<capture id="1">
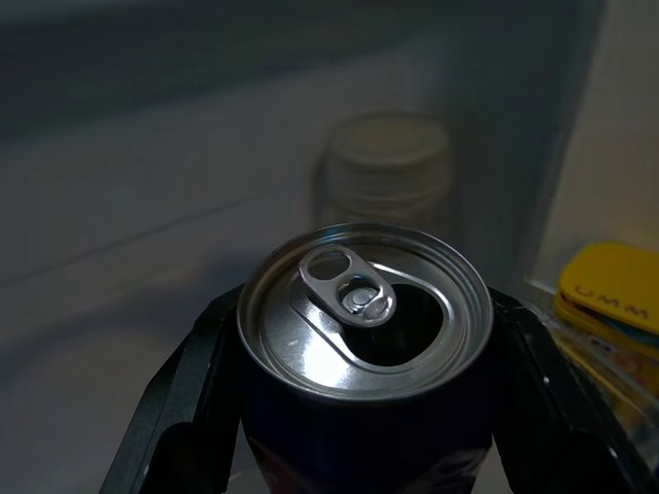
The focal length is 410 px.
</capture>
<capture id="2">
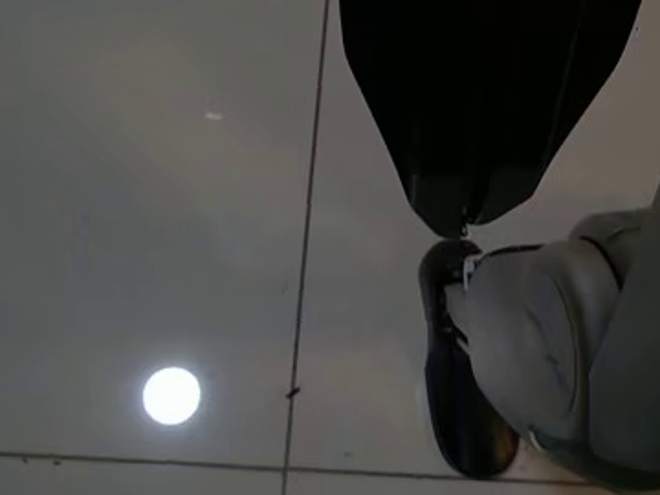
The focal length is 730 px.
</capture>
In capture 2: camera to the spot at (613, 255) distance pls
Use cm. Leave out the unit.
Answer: 21.4
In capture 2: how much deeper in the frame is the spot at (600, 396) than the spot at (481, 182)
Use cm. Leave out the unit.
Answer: 11.6
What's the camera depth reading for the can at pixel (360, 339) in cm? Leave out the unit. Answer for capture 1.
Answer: 7.6
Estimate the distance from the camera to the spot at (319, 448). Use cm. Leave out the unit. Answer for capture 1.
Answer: 6.5
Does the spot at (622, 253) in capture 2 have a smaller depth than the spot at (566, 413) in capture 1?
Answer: no
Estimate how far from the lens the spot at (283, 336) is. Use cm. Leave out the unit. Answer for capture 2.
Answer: 58.4
